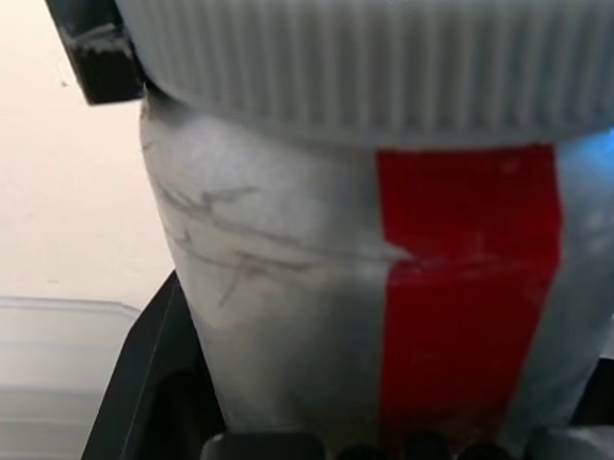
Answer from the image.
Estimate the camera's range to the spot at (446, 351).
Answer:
About 6.4 cm
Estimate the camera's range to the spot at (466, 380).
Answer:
About 6.7 cm
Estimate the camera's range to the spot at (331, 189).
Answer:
About 5.7 cm
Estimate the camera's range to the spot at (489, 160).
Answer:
About 5.5 cm
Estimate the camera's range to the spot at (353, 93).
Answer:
About 5.2 cm
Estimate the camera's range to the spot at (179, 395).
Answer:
About 8.6 cm
